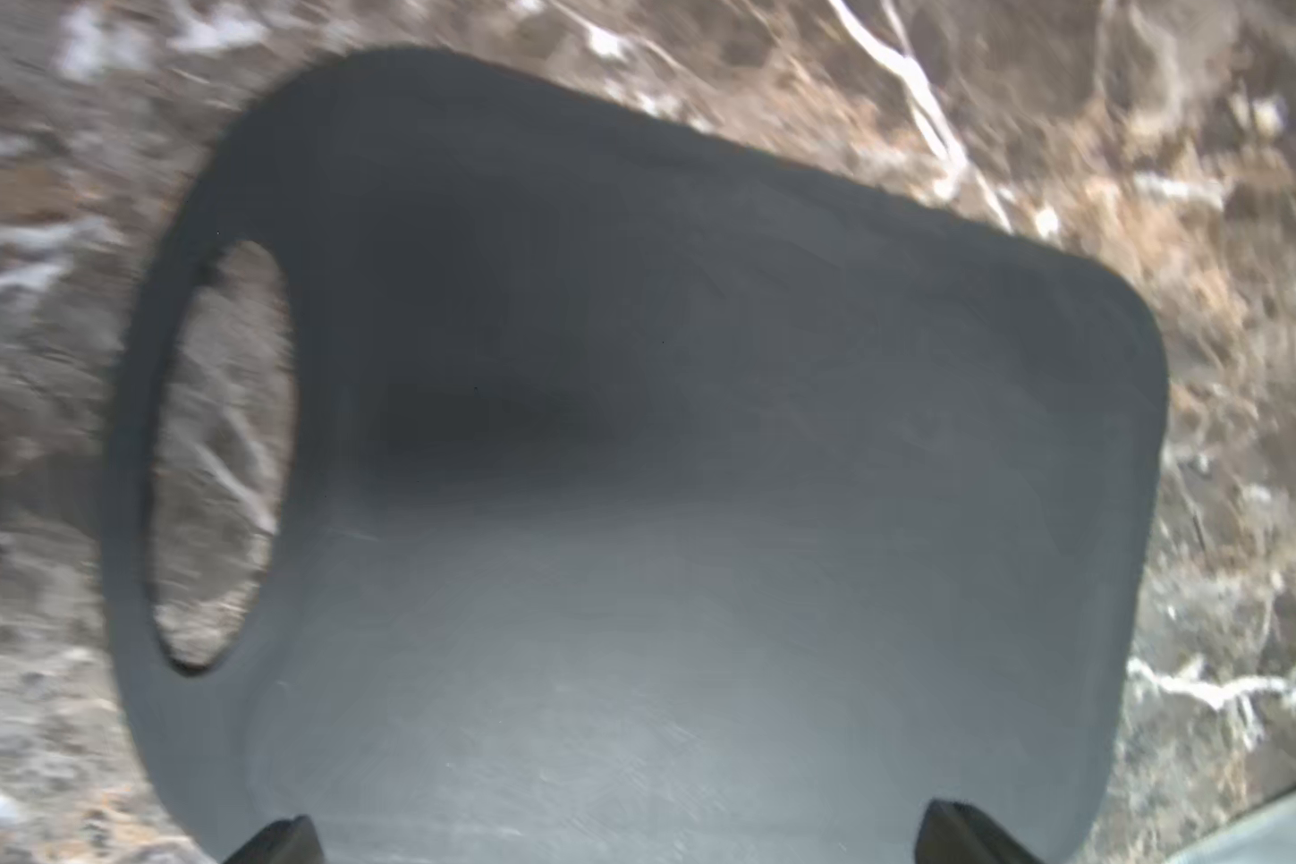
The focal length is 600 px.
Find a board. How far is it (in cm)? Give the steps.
Location: (686, 494)
Endpoints: (108, 430), (1136, 599)
Apparent span = √((1136 − 108)² + (599 − 430)²) = 1042 px
True span ≈ 32.3 cm
Distance from the camera = focal length × true span ÷ apparent span = 600 × 32.3 ÷ 1042 = 18.6 cm
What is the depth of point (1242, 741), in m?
0.236
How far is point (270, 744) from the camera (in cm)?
15.4
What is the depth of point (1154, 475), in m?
0.216
